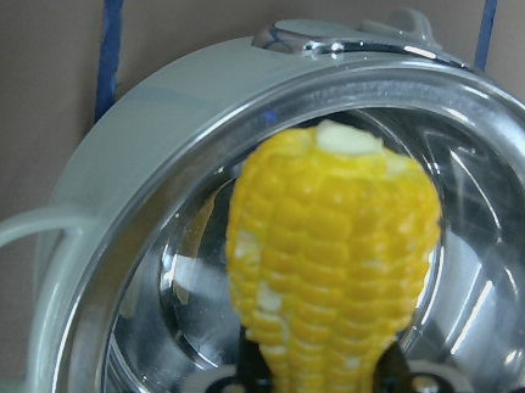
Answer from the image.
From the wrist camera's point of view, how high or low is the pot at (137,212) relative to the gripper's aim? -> 33 mm up
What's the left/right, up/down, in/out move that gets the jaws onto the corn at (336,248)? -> 2 mm right / 39 mm up / 38 mm back
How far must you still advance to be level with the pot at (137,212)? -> 20 mm
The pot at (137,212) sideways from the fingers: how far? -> 53 mm left
